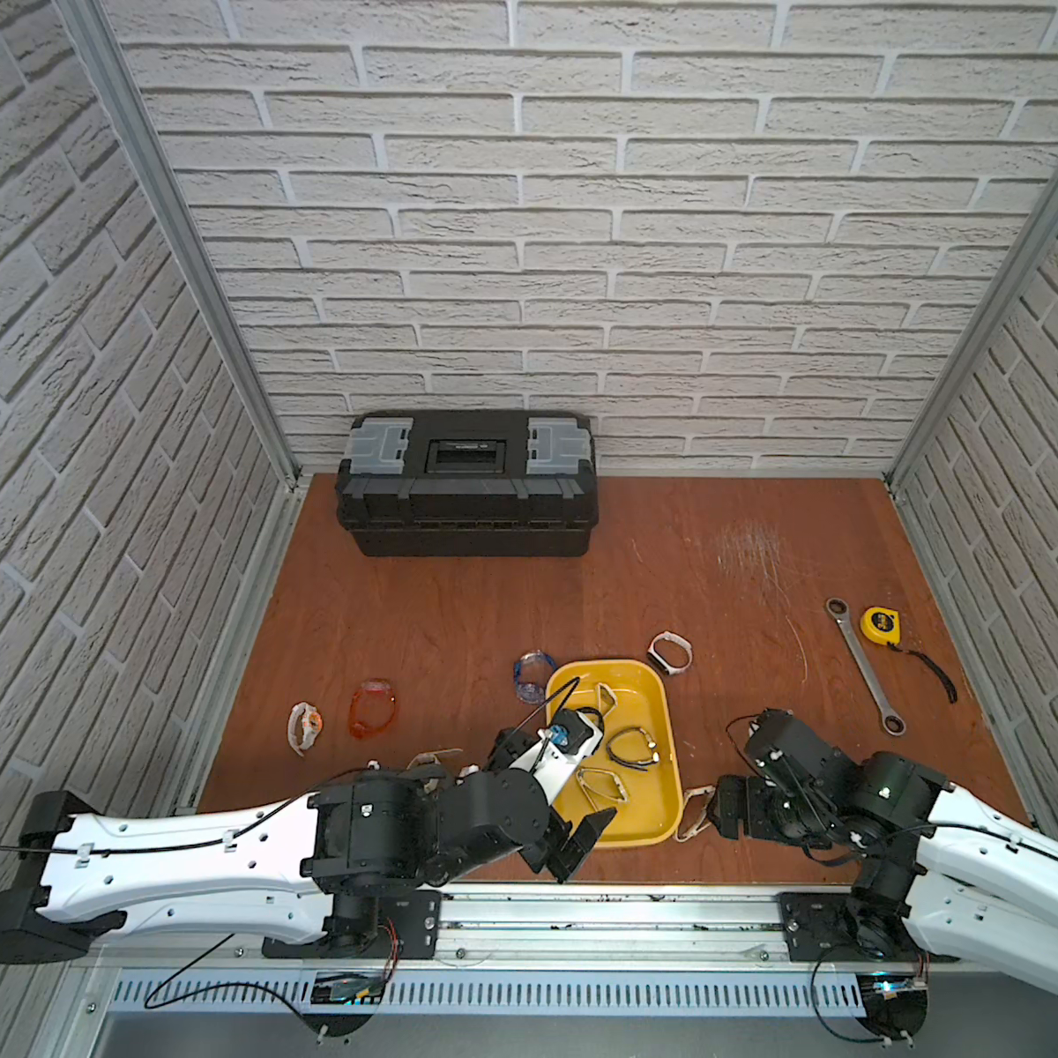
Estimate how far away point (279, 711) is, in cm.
91.9
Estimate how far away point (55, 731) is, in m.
0.697
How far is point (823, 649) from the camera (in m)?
1.001
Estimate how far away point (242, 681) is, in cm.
95.8
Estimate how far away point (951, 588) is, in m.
1.118
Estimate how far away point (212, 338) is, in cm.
100.4
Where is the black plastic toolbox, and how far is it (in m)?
(413, 484), 0.978 m
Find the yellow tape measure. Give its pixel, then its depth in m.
(882, 625), 0.995 m
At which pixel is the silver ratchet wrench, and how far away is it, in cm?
(838, 607), 104.0 cm
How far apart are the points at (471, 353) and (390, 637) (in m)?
0.488
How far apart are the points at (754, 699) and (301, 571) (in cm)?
76.6
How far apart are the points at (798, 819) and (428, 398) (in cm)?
87.1
